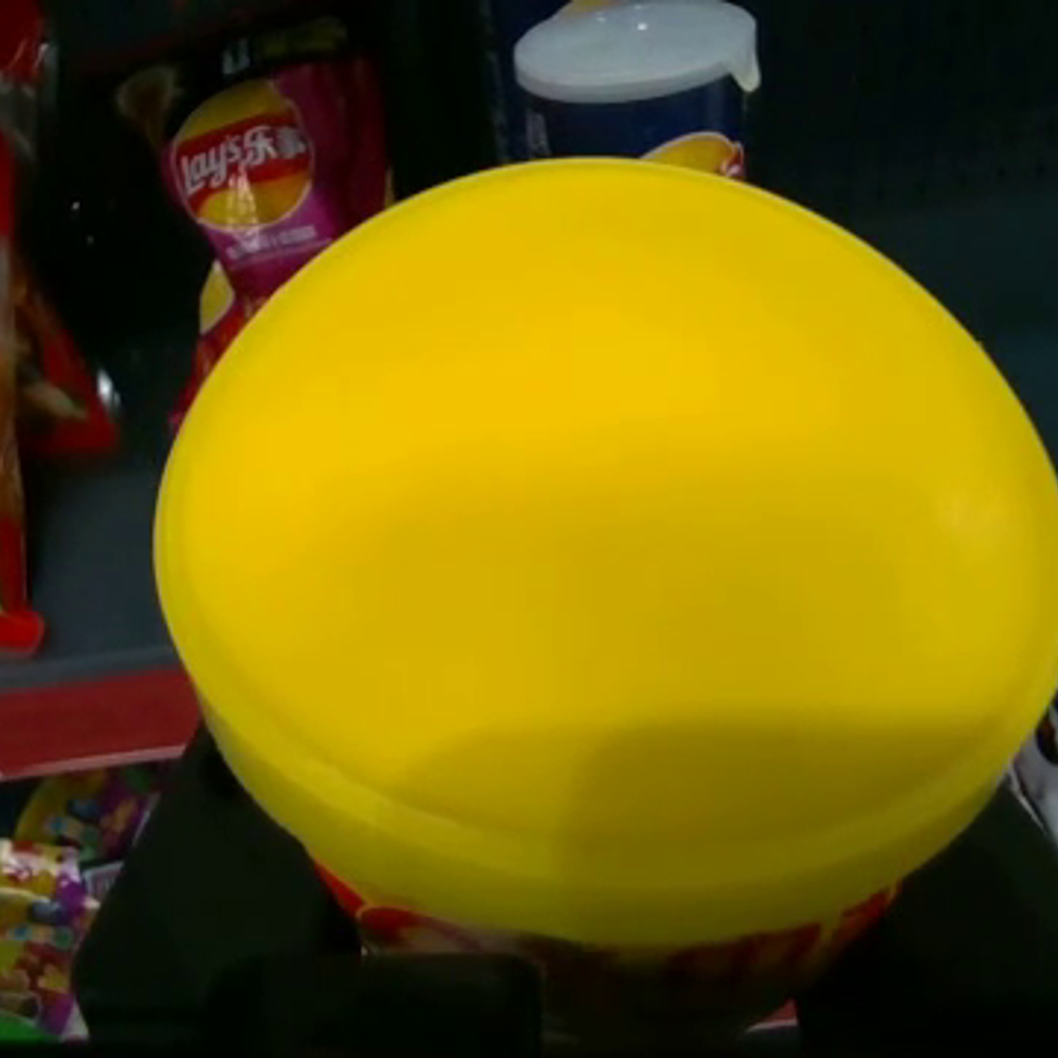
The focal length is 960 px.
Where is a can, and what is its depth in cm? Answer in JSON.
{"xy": [639, 72], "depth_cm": 25.9}
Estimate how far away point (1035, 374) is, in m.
0.467
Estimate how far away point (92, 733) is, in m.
0.385
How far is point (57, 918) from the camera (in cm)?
72.4
